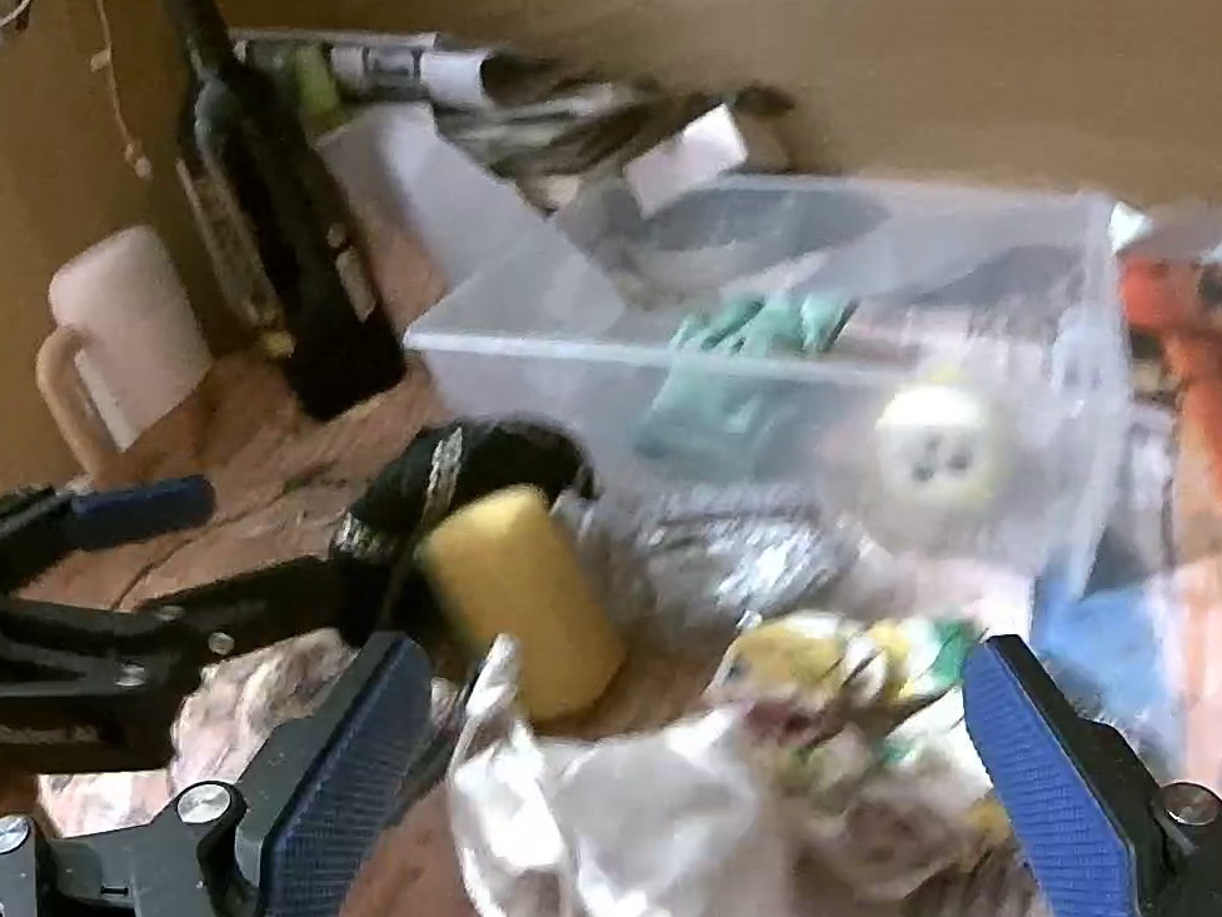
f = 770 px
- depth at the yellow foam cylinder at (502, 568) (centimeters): 19.6
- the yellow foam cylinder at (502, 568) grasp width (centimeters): 3.8
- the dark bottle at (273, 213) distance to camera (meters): 0.363
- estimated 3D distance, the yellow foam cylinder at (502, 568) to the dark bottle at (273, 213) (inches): 11.5
